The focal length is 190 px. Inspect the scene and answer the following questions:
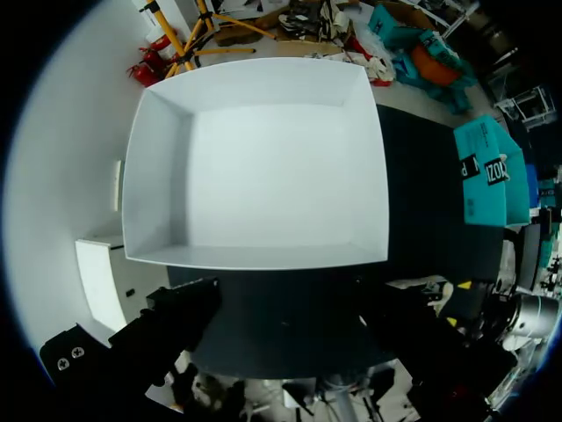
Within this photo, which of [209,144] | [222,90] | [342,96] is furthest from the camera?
[209,144]

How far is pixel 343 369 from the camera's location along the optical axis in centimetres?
35.5

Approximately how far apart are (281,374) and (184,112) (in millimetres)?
675

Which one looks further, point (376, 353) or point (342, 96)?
point (376, 353)

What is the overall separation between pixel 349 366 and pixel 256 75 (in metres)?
0.673

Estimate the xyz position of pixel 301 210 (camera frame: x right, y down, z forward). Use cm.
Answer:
(2.2, -1.3, 34.4)

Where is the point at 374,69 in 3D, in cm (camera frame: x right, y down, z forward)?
(65.3, -114.4, 96.6)

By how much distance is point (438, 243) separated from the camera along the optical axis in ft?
1.162

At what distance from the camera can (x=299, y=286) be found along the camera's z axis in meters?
0.346

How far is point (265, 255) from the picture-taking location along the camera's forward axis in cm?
27.2

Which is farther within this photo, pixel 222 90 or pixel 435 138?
pixel 435 138

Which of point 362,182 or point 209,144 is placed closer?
point 362,182

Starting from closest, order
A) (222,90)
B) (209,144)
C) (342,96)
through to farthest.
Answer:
1. (222,90)
2. (342,96)
3. (209,144)

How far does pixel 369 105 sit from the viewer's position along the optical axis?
0.707 feet

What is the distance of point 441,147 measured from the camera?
0.351 m

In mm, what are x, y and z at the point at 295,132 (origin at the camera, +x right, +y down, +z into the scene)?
(12, -169, 340)

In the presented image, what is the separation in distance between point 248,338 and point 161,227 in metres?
0.304

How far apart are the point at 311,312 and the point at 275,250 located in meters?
0.162

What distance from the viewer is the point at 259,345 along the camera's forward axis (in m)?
0.348

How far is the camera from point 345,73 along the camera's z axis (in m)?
0.222

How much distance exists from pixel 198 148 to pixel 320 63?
284 millimetres

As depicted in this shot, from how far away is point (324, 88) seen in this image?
0.275m

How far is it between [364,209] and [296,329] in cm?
28.3
